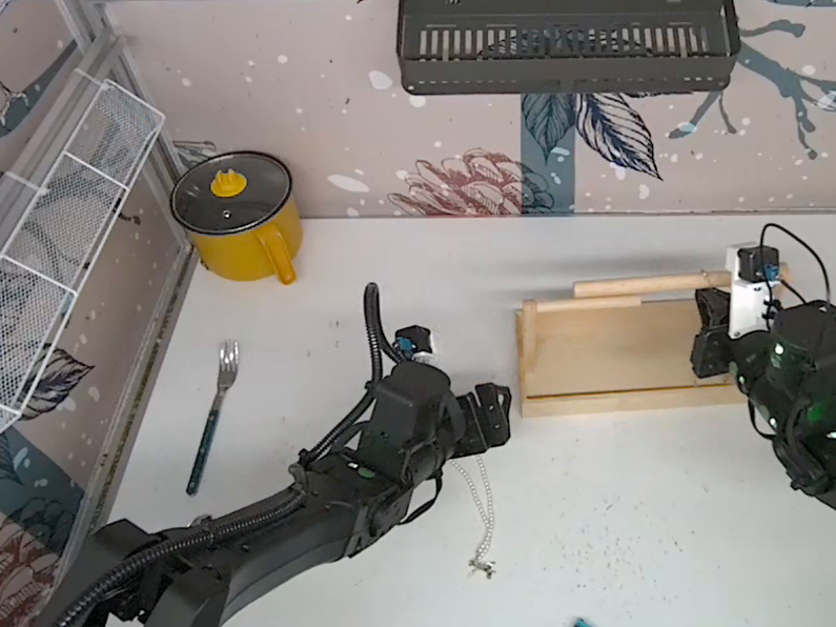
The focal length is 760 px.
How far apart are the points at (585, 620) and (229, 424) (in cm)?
51.3
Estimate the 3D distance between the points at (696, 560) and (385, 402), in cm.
43.9
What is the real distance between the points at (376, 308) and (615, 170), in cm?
58.3
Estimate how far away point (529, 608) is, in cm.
85.1
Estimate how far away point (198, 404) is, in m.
1.03
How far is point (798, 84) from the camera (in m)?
1.10
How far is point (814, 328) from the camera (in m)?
0.66
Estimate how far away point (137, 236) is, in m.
1.14
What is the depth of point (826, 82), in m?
1.09
